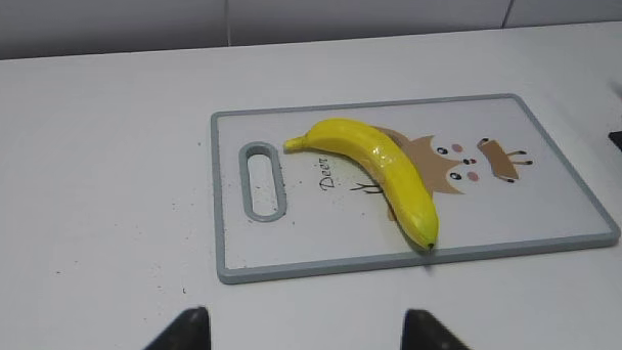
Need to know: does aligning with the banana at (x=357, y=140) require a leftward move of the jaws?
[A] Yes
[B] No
B
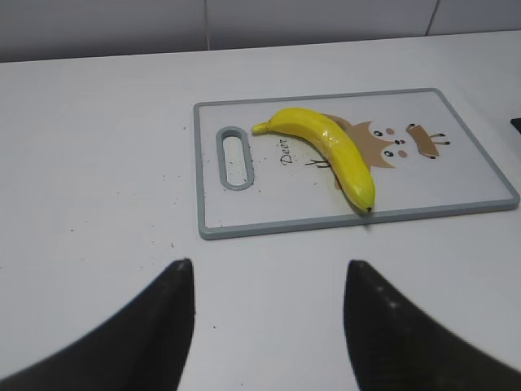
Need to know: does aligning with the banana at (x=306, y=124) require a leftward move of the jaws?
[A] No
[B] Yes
A
